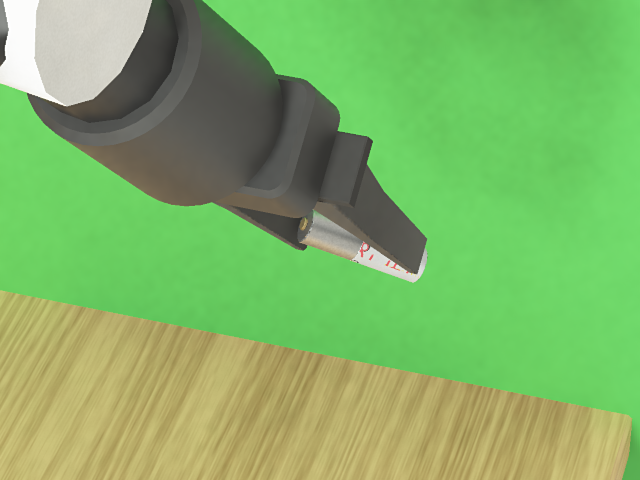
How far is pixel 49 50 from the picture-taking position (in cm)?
66.2

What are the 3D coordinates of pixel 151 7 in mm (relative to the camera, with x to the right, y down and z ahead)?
(-49, -68, 729)

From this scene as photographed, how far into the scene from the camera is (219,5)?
115.0 centimetres

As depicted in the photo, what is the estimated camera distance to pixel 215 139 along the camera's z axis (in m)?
0.769

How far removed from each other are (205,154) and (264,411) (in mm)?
487

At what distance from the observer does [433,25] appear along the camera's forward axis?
1121 millimetres

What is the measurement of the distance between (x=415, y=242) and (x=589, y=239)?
0.256 m

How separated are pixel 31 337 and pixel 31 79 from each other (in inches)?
25.01

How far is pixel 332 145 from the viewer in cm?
82.5

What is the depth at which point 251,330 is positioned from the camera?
1281mm

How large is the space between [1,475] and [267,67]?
18.48 inches

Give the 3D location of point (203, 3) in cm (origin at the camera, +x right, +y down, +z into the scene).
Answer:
(-3.6, -7.3, 76.3)

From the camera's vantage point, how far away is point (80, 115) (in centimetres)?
74.1

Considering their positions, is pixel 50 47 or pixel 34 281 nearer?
pixel 50 47

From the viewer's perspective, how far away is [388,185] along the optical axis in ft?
3.903

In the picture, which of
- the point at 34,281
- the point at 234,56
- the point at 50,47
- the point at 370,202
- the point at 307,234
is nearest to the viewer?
the point at 50,47

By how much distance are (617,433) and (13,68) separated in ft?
2.052

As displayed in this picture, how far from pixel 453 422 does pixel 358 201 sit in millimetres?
396

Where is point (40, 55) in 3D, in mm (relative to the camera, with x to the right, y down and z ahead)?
(-74, -49, 659)

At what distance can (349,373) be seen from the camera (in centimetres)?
126.6

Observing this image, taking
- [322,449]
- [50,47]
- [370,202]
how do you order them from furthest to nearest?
[322,449], [370,202], [50,47]

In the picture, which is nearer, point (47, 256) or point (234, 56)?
point (234, 56)
